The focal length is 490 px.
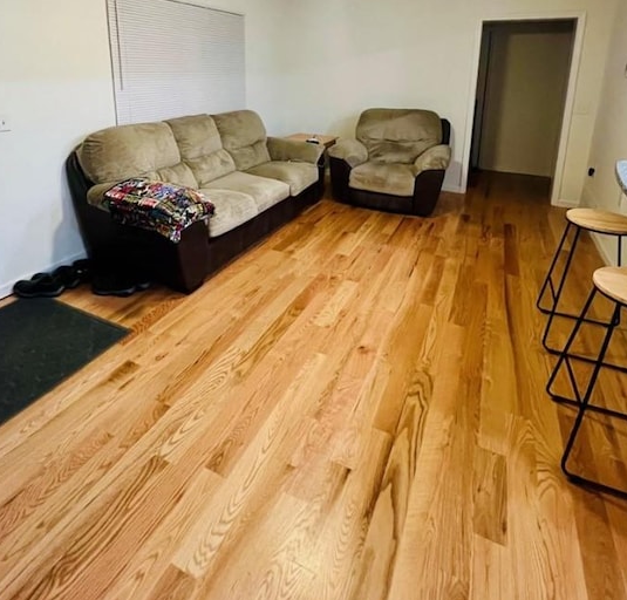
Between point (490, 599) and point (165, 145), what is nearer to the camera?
point (490, 599)

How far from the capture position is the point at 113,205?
3.05 m

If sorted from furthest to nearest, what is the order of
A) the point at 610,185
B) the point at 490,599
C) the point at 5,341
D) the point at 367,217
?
the point at 367,217 > the point at 610,185 > the point at 5,341 > the point at 490,599

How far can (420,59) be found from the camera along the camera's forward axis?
536 centimetres

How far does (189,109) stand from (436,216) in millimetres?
2571

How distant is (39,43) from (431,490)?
130 inches

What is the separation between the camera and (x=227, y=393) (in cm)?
226

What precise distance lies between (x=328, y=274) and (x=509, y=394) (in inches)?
63.5

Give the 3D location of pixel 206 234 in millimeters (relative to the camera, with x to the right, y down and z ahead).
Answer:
(-714, -435, 3260)

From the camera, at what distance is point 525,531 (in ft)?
5.31

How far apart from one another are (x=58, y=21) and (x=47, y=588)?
10.5 feet

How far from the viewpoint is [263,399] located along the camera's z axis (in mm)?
2226

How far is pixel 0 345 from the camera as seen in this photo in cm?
259

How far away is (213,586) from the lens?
143 centimetres

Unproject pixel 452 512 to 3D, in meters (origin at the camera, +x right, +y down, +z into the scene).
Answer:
(0.48, 0.73, 1.69)

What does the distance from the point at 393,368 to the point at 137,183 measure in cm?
198

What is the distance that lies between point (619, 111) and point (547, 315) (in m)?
2.13

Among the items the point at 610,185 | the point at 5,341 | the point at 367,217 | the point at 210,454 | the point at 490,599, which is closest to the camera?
the point at 490,599

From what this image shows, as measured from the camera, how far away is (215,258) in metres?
3.45

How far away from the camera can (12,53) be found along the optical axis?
282cm

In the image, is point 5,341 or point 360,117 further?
point 360,117

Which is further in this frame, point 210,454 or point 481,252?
point 481,252

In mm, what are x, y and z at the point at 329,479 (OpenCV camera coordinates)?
(60, 666, 1813)
